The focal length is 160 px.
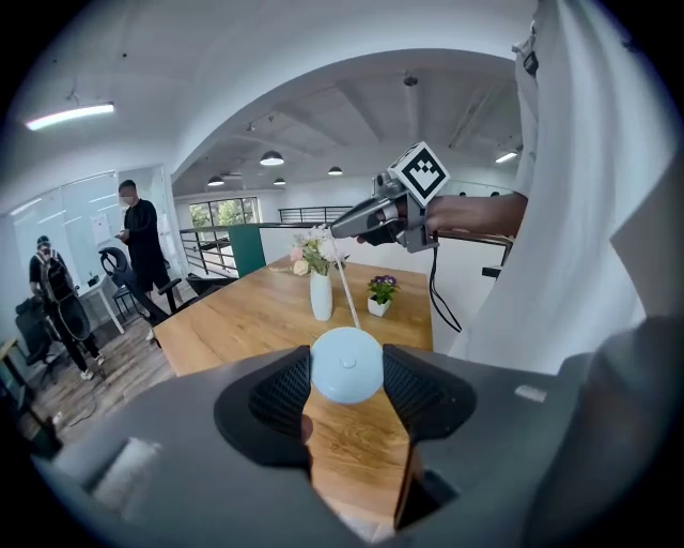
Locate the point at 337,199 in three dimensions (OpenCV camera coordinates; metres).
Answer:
(-0.347, -2.981, 6.610)

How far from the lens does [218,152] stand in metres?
3.765

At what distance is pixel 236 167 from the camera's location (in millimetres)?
4752

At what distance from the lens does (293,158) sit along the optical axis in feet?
19.474

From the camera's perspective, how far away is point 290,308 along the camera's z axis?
619 millimetres

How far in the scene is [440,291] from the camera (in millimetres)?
889

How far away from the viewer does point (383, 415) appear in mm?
267

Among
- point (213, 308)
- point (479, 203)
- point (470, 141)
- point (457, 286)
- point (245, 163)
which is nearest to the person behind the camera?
point (479, 203)

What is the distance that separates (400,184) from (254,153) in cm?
702.2

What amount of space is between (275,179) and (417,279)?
782.9 centimetres

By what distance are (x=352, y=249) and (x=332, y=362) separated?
38.06 inches

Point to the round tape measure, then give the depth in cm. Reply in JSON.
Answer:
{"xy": [344, 365], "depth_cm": 8.8}

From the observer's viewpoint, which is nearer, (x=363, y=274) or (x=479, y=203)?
(x=479, y=203)

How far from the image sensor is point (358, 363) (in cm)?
9.0

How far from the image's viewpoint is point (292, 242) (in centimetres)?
119.7

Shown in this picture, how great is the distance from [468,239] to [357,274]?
0.636 metres

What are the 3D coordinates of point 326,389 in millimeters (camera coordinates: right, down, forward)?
(-11, 71, 82)

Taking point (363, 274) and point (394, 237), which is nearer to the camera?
point (394, 237)
